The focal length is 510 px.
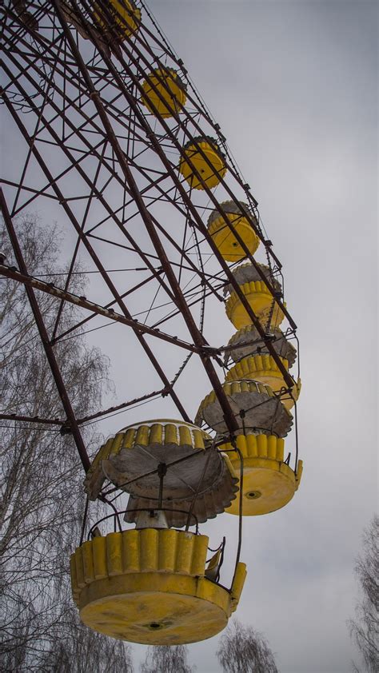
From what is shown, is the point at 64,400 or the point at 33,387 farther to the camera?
the point at 33,387

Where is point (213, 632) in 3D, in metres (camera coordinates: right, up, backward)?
(0.29, -3.54, -6.12)

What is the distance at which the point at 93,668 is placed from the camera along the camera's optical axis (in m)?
14.0

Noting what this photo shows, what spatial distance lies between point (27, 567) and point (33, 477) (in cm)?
180

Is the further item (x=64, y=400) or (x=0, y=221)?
(x=0, y=221)

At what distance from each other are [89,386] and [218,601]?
9207mm

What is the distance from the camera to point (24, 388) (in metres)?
12.4

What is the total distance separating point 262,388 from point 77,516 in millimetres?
5016

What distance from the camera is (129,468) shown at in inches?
294

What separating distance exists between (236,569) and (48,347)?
4644mm

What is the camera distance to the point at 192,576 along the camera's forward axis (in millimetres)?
5332

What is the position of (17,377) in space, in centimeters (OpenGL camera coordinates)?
(-421, -101, -1259)

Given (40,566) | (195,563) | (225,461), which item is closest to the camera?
(195,563)

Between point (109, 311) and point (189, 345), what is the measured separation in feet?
5.07

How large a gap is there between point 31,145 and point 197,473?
7577 millimetres

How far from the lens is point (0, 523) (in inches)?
397

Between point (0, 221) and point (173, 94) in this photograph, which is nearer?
point (173, 94)

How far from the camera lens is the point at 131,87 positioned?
1335 centimetres

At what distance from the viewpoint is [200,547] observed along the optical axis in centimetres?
543

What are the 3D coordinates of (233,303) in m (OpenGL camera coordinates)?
(1.46, 1.11, -17.19)

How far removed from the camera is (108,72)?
1321cm

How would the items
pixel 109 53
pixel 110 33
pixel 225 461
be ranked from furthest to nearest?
pixel 109 53 > pixel 110 33 > pixel 225 461

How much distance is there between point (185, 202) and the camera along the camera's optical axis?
10406mm
